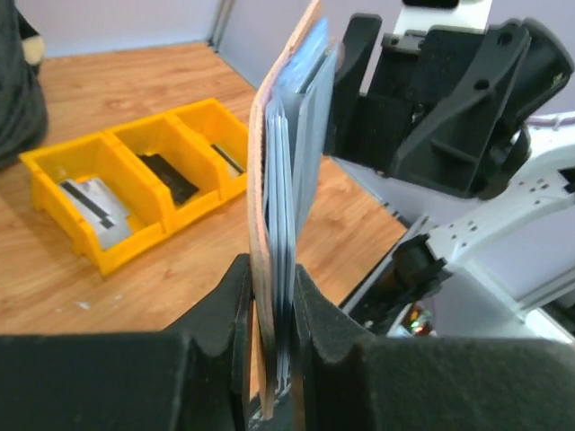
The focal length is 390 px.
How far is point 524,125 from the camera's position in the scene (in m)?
0.39

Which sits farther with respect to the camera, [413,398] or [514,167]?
[514,167]

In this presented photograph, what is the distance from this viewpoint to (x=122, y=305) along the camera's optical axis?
1.623ft

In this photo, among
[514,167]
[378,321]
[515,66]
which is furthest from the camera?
[378,321]

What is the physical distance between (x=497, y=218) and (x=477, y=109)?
0.38 m

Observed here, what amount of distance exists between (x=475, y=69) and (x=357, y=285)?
1.722ft

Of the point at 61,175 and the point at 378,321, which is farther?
the point at 378,321

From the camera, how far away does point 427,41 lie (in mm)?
258

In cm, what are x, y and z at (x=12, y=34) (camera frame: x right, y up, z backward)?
(-31.9, 21.0, -43.7)

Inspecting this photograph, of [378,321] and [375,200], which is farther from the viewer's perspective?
[375,200]

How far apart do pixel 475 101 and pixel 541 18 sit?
0.62 metres

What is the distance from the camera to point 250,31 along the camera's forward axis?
101.5 cm

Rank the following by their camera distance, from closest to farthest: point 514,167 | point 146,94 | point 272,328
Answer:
point 272,328 < point 514,167 < point 146,94

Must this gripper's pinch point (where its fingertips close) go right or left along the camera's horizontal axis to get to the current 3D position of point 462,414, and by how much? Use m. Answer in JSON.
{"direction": "right", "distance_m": 0.019}

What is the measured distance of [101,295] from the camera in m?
0.49

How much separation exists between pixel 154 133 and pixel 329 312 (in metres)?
0.63

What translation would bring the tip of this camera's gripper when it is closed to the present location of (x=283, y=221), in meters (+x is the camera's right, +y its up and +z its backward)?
(0.003, 0.018, 0.023)

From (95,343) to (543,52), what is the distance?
342 millimetres

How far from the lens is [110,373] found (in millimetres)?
32

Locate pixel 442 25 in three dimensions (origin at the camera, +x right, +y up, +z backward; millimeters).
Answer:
(102, 125, -257)

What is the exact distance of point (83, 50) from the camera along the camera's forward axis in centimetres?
78.2

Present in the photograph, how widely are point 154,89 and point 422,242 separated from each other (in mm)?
610

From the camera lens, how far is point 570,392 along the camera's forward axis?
0.03 meters

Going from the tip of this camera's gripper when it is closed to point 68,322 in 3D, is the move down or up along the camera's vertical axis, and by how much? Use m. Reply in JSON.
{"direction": "down", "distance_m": 0.108}

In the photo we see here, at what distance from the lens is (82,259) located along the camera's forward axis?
0.51 metres

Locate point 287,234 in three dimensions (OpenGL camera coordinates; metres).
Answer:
(0.000, -0.006, -0.127)

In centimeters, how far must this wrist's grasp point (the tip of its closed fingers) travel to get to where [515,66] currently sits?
17.9
